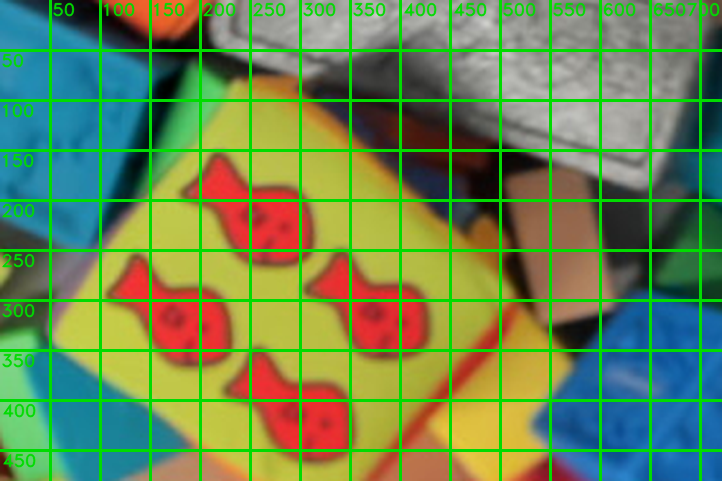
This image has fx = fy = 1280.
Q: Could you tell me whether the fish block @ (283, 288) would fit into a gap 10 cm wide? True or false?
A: true
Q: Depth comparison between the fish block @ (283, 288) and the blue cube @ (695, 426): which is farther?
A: the blue cube
